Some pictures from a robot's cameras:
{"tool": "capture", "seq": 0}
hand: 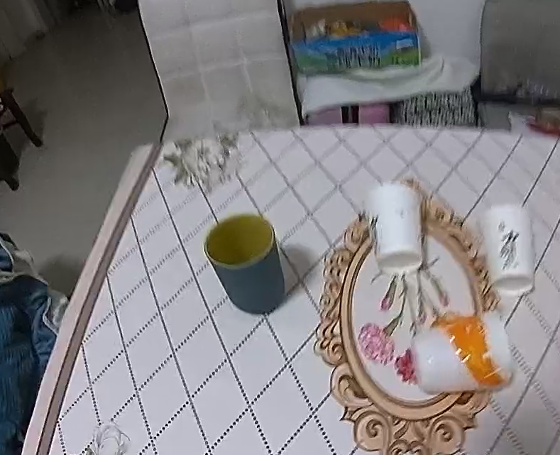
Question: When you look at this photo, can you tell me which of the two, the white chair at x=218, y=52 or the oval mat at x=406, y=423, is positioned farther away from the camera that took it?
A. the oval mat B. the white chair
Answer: B

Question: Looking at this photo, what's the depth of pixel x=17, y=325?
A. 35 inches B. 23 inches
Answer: A

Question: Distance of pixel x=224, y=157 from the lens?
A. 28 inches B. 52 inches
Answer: A

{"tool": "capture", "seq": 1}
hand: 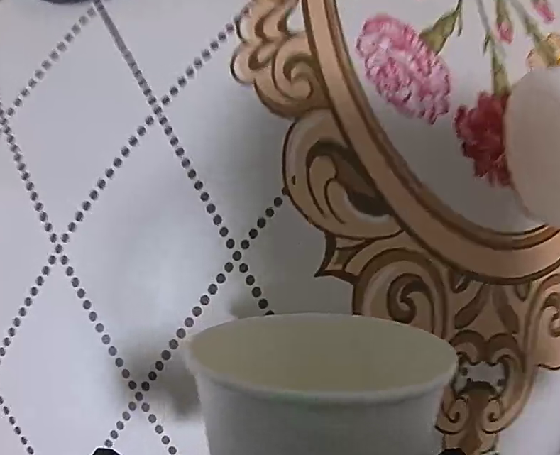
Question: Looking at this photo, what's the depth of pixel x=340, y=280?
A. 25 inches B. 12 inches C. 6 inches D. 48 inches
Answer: C

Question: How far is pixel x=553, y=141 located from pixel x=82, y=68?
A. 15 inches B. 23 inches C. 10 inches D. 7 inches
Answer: D

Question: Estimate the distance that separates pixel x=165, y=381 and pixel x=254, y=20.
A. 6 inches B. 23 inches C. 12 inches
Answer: A

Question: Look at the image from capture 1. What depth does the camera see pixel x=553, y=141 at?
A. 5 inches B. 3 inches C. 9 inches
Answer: A

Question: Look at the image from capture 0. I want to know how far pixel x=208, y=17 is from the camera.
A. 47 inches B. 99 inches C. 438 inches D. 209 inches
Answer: A

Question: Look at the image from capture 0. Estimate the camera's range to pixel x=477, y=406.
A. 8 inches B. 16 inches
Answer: B

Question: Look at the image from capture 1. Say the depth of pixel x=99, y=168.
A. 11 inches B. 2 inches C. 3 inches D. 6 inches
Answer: D

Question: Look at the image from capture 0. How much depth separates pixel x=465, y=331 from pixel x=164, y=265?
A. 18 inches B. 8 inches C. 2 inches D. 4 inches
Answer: B

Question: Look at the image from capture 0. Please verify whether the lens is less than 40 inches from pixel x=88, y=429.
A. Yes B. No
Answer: A

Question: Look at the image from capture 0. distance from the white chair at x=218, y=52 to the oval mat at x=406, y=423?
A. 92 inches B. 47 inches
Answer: B

